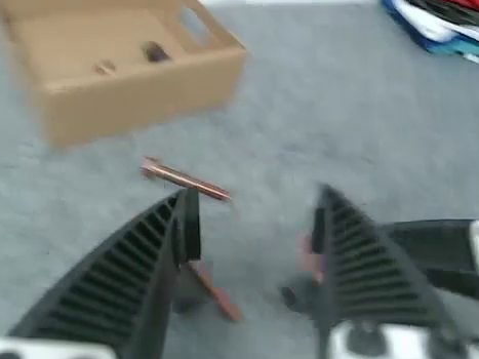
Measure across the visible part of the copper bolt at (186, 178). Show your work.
Actual size ≈ 7.7 cm
Edges: (142, 164), (229, 193)
Size in the image = √((229 − 142)² + (193 − 164)²) = 92 px
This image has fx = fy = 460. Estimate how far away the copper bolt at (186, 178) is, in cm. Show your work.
Distance = focal length × actual size / size in the image = 460 × 7.7 / 92 = 38.5 cm
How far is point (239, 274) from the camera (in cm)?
34.6
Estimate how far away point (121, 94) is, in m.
0.380
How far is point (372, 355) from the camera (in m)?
0.075
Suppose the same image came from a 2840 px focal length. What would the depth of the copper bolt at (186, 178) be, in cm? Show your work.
Distance = focal length × actual size / size in the image = 2840 × 7.7 / 92 = 237.7 cm
